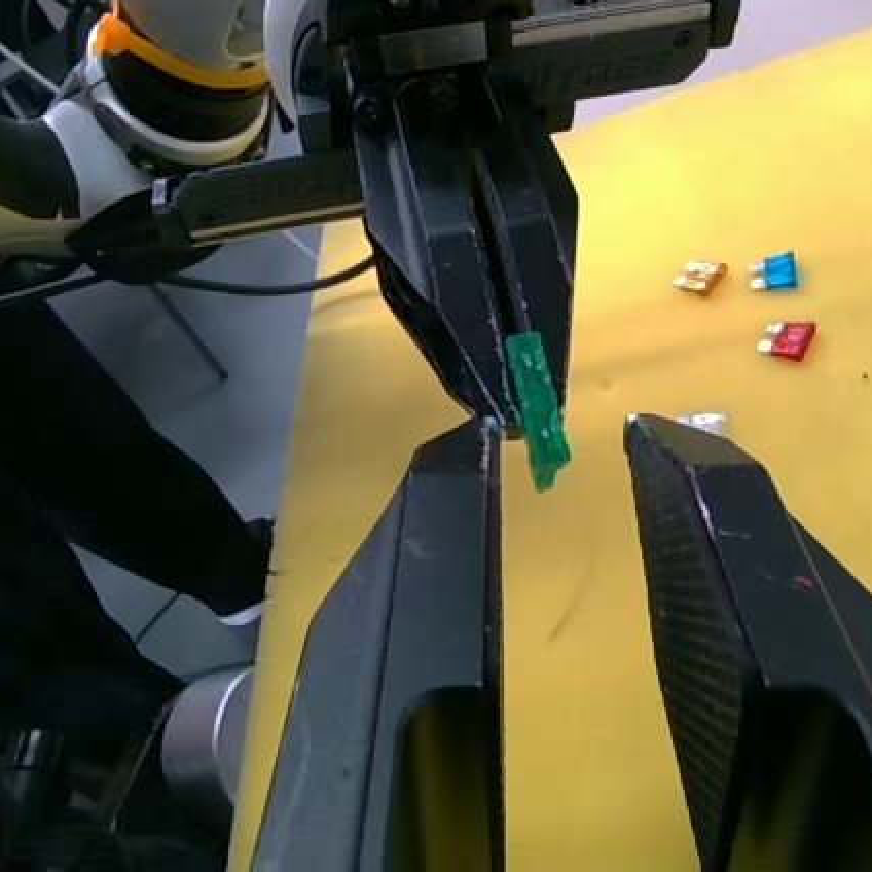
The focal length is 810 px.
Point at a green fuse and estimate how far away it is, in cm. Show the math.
Position in the image: (539, 408)
Edges: (520, 336), (554, 478)
Size in the image = √((554 − 520)² + (478 − 336)²) = 146 px
Physical size ≈ 2.0 cm
Distance from the camera = focal length × physical size / size in the image = 810 × 2.0 / 146 = 11.1 cm
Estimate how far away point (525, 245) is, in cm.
12.3
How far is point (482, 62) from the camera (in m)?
0.149
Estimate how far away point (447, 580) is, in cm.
6.7
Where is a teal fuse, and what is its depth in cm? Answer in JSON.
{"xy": [776, 274], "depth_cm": 35.7}
